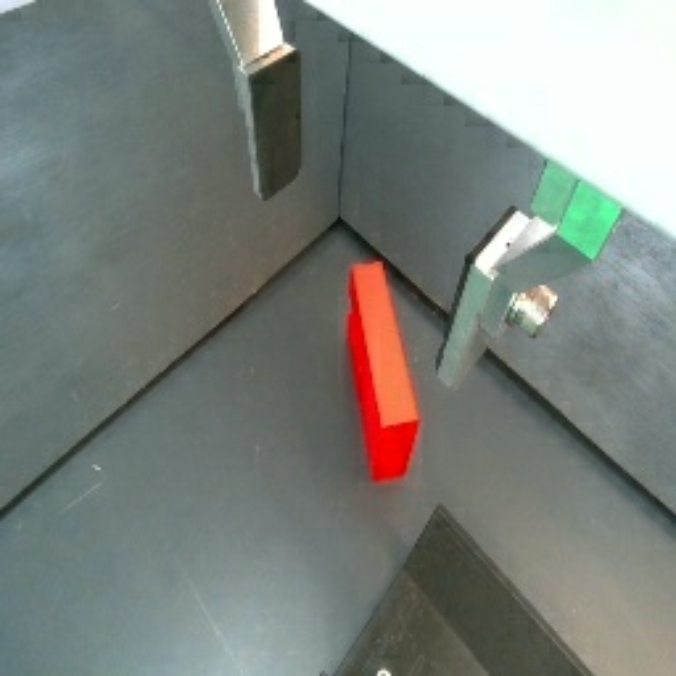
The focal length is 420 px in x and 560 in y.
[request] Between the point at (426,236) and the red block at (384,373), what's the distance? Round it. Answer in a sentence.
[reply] I'd say 14 centimeters.
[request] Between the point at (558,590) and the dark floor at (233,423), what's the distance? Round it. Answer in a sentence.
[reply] I'd say 24 centimeters.
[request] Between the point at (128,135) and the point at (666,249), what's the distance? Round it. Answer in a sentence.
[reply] I'd say 39 centimeters.
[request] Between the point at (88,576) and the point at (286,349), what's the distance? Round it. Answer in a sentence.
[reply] I'd say 18 centimeters.
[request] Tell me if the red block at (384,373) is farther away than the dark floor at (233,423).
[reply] no
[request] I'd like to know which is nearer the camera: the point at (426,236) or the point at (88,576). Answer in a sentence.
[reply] Pretty sure it's the point at (88,576).
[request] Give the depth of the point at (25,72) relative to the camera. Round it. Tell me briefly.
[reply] 27 centimeters from the camera.
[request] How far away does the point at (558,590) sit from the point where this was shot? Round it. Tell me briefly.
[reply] 26 centimeters.
